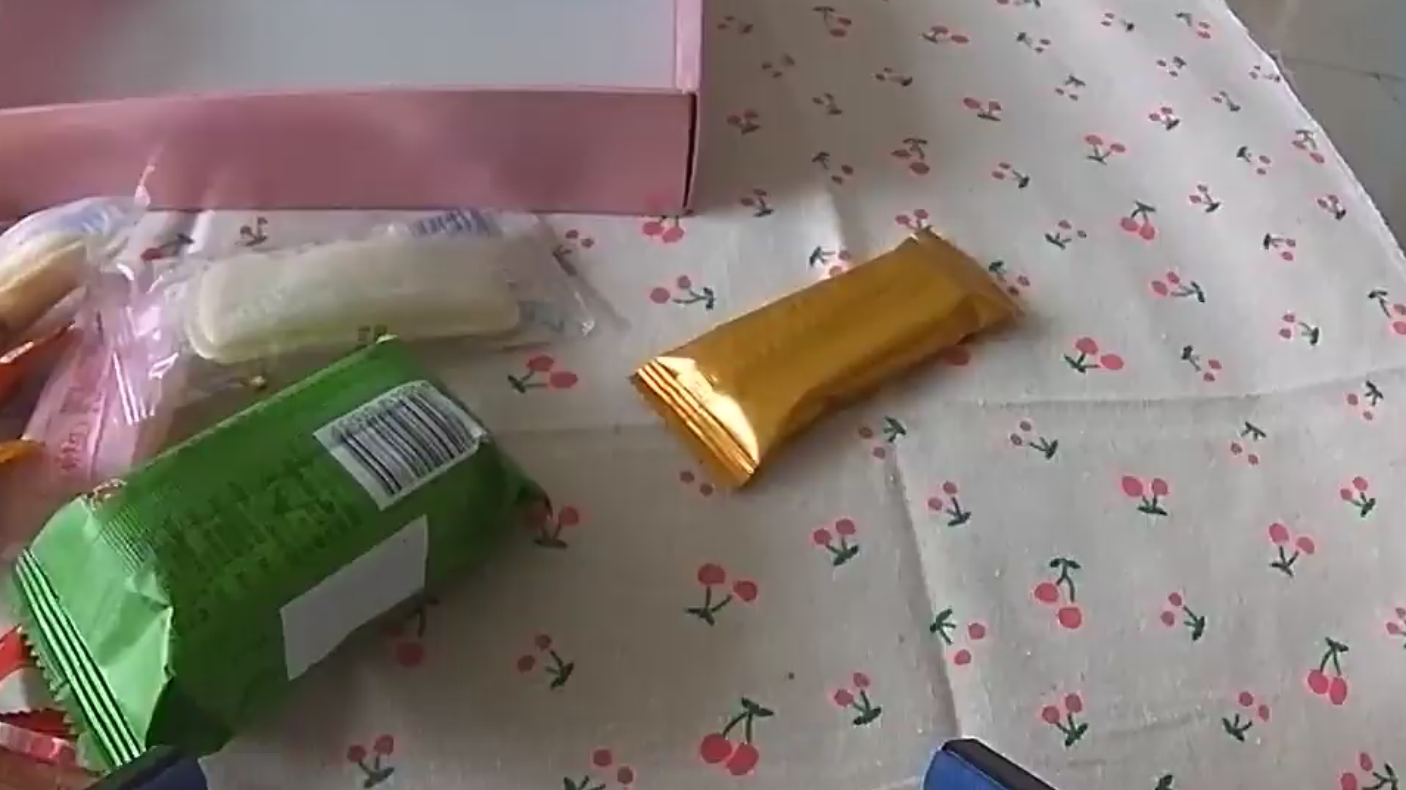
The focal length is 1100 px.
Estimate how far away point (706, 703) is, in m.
0.227
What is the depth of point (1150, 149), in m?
0.318
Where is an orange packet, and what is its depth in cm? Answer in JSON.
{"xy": [765, 373], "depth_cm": 26.2}
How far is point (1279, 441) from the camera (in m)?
0.252
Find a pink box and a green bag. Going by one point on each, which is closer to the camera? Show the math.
Pink box: pixel (388, 14), depth ≈ 37.7 cm
Green bag: pixel (192, 587), depth ≈ 18.4 cm
Comparison: 18.4 < 37.7
Closer: green bag
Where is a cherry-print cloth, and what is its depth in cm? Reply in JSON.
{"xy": [1198, 540], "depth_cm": 24.0}
